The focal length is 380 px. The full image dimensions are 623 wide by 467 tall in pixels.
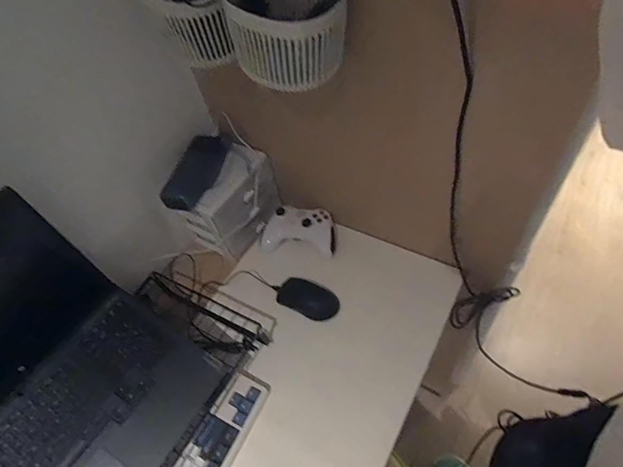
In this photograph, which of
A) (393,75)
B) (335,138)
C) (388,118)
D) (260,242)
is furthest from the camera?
(260,242)

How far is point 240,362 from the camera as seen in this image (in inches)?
25.47

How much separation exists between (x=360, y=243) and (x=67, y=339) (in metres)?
0.514

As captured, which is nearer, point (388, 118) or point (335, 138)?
point (388, 118)

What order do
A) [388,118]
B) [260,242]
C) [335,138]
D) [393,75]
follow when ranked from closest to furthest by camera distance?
[393,75] < [388,118] < [335,138] < [260,242]

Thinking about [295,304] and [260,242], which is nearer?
[295,304]

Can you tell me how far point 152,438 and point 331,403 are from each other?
10.47 inches

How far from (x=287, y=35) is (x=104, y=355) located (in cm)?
50.1

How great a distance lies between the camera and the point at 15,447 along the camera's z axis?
1.630 ft

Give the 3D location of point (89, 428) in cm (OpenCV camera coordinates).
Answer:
(-30.1, 26.4, 51.7)

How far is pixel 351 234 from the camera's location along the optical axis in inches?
30.22

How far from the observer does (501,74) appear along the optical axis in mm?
443

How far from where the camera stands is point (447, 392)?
1.321 metres

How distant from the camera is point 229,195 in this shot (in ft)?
2.302

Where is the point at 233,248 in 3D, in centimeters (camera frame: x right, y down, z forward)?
(-16.0, 3.0, 78.1)

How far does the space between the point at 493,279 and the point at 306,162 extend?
396mm

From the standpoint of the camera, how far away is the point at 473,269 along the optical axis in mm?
671

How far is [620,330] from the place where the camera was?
135.0cm

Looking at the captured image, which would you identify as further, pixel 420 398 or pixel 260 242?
pixel 420 398

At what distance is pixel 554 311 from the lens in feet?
4.669

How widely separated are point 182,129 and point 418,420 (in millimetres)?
1176

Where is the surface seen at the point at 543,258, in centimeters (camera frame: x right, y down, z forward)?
(89.4, 9.5, 148.4)

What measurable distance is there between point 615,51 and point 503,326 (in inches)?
57.56
